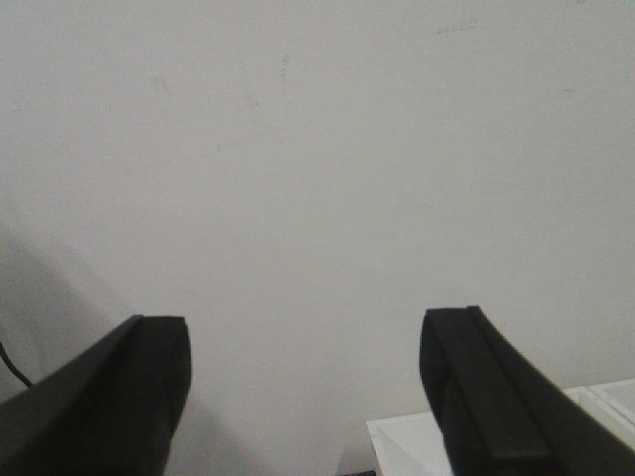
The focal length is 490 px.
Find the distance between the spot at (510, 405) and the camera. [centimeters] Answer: 8.0 centimeters from the camera.
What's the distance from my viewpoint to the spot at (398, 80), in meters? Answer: That's 0.693 meters.
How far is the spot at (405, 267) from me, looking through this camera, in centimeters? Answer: About 73.4 centimeters.
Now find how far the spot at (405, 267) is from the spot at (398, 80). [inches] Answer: Just about 10.7 inches.
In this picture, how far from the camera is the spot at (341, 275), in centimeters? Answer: 73.1 centimeters, roughly.
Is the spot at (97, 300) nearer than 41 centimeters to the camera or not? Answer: No
